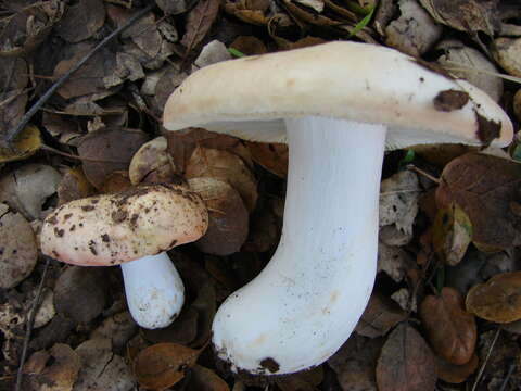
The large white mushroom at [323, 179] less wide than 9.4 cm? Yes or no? no
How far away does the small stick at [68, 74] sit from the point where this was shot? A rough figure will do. It's about 27 cm away.
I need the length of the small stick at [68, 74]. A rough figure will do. Best guess, 9 cm.
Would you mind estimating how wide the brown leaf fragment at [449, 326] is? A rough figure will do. Roughly 2 cm.
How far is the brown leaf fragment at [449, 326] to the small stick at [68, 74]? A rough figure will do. Just about 20 cm.
